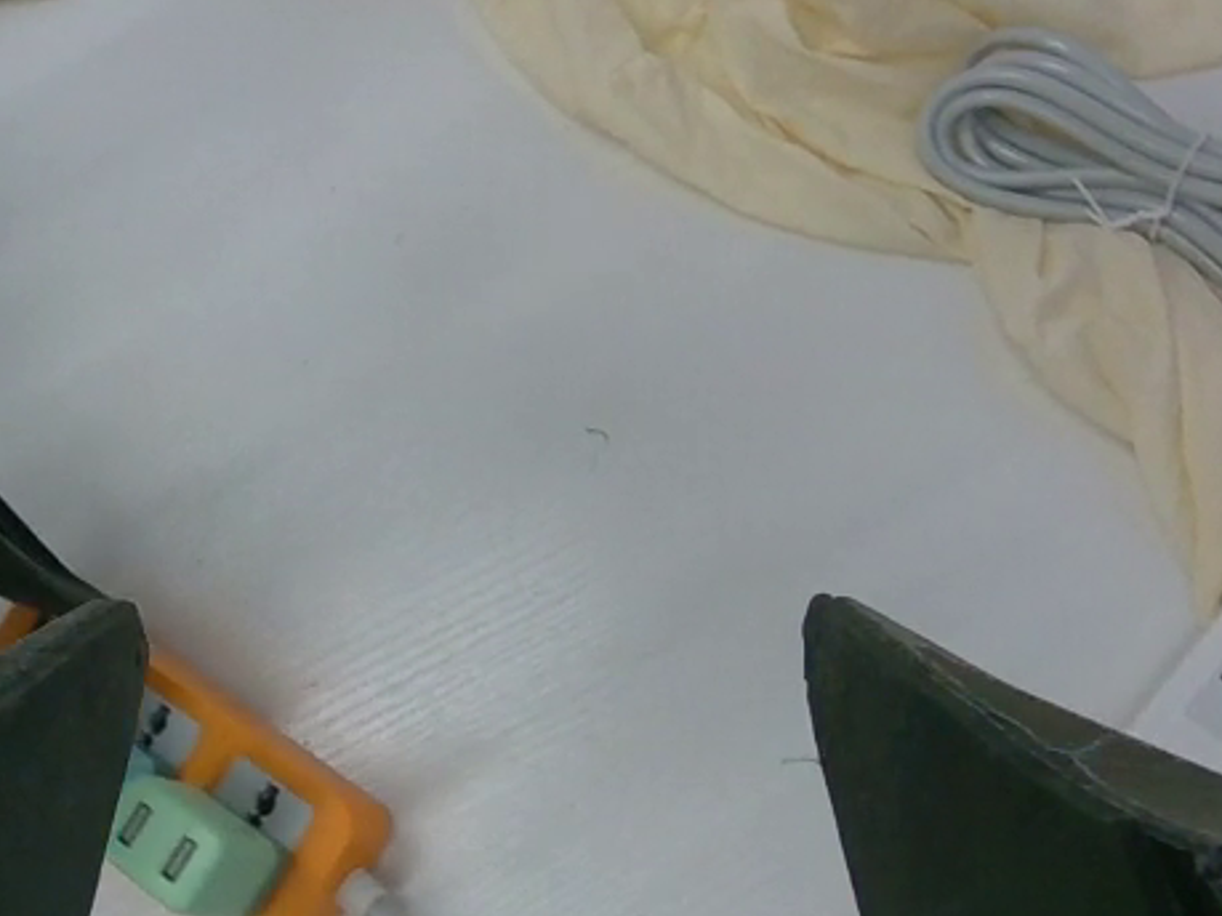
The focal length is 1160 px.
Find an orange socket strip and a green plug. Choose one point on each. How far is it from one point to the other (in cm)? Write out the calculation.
Orange socket strip: pixel (347, 837), depth ≈ 35.5 cm
Green plug: pixel (206, 864), depth ≈ 33.2 cm
Offset across the image ≈ 3.8 cm
Depth offset = 35.5 - 33.2 = 2.3 cm
Distance = sqrt(offset across the image^2 + depth offset^2) = sqrt(3.8^2 + 2.3^2) = 4.4 cm
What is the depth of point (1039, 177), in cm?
39.5
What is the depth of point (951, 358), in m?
0.399
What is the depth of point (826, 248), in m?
0.426
